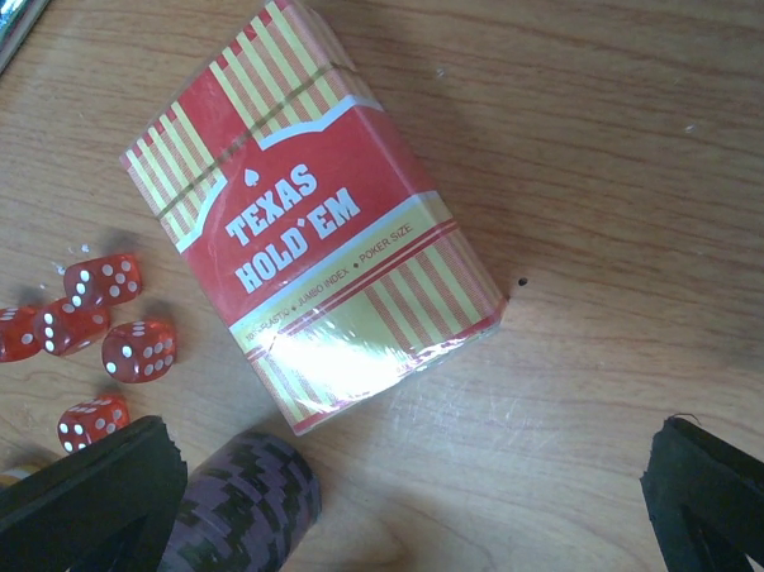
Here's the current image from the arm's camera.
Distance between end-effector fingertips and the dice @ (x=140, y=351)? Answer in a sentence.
The distance from the fingertips to the dice @ (x=140, y=351) is 0.102m.

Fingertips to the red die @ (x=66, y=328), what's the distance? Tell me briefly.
Straight-line range from the fingertips to the red die @ (x=66, y=328): 0.130m.

